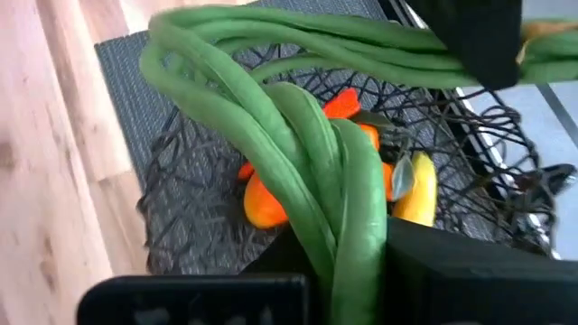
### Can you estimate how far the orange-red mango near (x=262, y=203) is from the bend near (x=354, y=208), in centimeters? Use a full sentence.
The distance of the bend near (x=354, y=208) from the orange-red mango near (x=262, y=203) is about 18.7 cm.

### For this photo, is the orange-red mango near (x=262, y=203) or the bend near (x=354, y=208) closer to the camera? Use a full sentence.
Checking the orange-red mango near (x=262, y=203) against the bend near (x=354, y=208), the one with less depth is the bend.

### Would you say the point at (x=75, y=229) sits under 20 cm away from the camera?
No

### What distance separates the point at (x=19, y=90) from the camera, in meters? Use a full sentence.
The distance between the lens and the point at (x=19, y=90) is 0.310 m.

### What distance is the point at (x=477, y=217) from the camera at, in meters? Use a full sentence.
Looking through the camera, the point at (x=477, y=217) is about 0.329 m away.

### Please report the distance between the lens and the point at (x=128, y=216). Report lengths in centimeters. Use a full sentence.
The camera is separated from the point at (x=128, y=216) by 29.2 cm.

